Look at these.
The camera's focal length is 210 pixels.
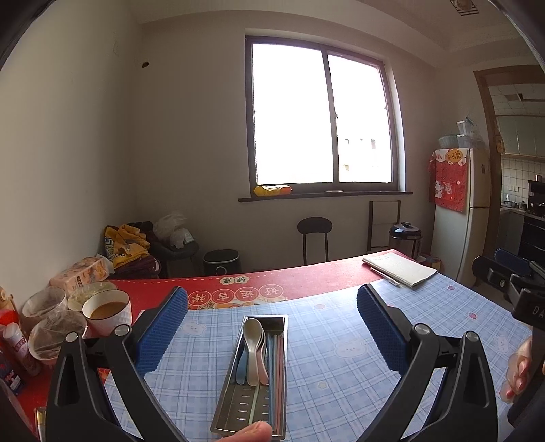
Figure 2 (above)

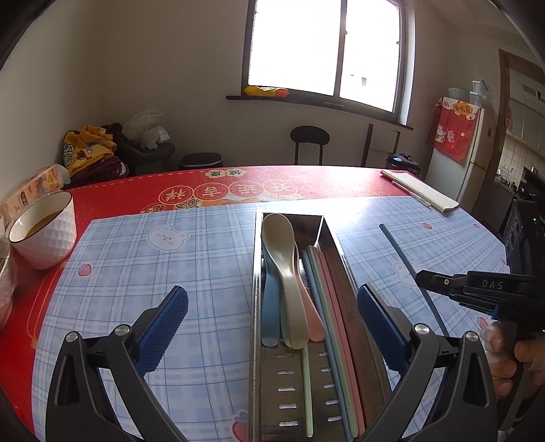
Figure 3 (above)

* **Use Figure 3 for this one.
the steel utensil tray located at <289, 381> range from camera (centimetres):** 14
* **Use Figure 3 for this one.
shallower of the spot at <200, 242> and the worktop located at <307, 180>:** spot at <200, 242>
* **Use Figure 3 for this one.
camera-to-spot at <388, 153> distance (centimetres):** 149
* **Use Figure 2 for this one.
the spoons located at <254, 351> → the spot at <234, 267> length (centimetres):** 93
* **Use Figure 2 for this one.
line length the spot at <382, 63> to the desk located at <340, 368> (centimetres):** 250
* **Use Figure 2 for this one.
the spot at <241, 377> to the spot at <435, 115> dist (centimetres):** 265
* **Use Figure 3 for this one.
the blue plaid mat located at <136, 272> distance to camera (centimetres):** 21
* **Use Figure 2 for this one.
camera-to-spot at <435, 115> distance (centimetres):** 151
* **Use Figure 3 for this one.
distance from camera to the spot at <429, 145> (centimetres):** 153
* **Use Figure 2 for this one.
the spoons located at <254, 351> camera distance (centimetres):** 33
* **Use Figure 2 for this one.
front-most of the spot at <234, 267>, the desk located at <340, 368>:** desk located at <340, 368>
